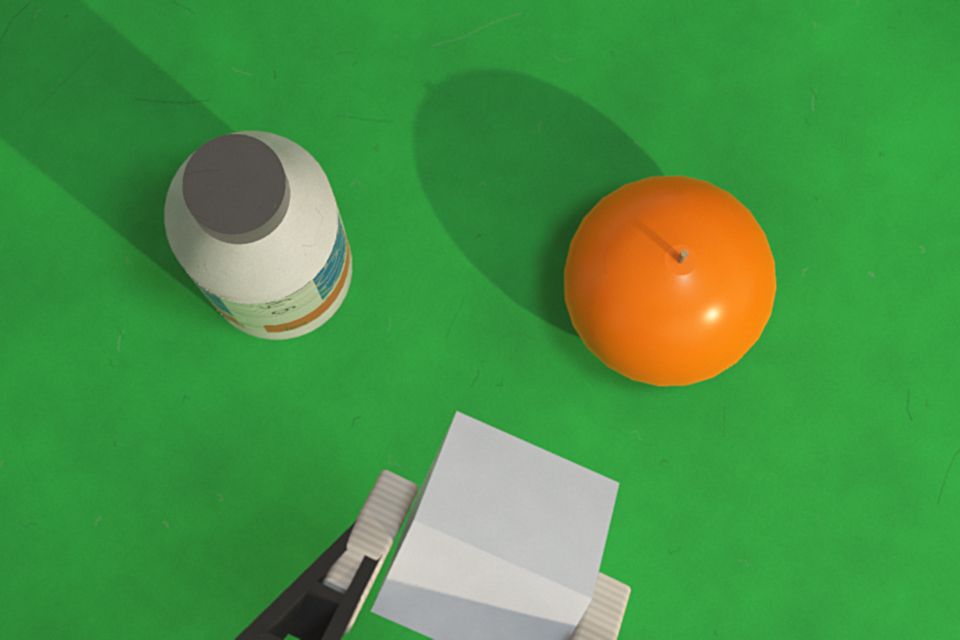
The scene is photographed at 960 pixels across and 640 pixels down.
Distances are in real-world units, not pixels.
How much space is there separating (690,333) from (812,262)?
0.283ft

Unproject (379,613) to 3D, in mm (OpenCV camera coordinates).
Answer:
(-22, 64, 368)

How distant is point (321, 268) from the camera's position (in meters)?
0.534

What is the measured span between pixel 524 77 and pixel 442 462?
27.5 centimetres

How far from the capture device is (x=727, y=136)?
0.613 metres

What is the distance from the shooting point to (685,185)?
554 millimetres

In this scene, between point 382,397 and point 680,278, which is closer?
point 680,278

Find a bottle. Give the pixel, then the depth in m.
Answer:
[260, 233], 0.495 m

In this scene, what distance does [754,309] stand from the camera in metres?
0.548

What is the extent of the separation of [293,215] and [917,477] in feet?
0.789

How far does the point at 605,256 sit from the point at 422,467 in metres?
0.104

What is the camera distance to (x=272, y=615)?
32.7cm

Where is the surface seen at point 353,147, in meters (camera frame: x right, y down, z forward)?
(-0.046, -0.062, 0.612)

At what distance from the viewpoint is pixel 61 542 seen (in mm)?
586

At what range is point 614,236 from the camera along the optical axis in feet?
1.791

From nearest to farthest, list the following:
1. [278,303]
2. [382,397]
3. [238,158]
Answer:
1. [238,158]
2. [278,303]
3. [382,397]

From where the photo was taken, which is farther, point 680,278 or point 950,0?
point 950,0

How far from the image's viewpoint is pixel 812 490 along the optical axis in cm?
59.1
